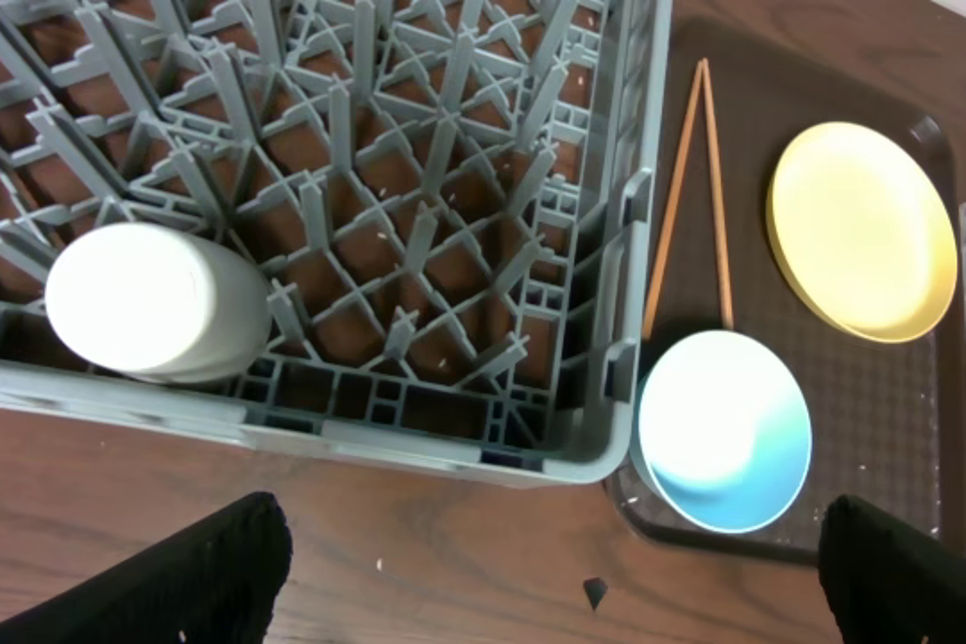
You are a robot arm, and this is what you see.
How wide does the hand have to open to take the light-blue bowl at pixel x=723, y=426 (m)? approx. 0.113 metres
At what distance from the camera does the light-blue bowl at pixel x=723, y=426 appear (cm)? approx. 39.1 centimetres
